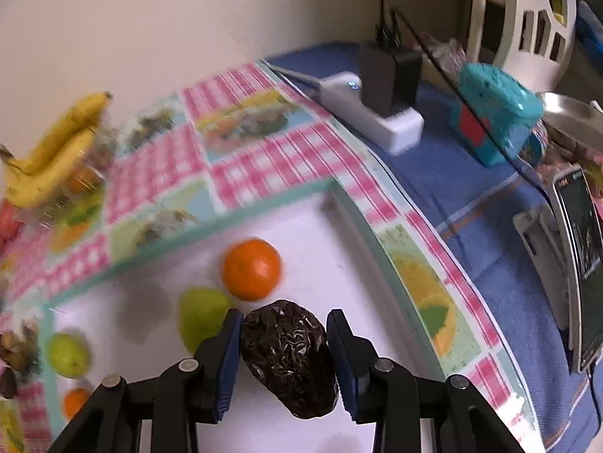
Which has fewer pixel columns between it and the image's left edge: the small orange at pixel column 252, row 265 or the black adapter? the small orange
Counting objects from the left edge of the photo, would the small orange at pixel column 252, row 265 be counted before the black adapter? yes
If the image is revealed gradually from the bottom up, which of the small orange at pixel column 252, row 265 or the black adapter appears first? the small orange
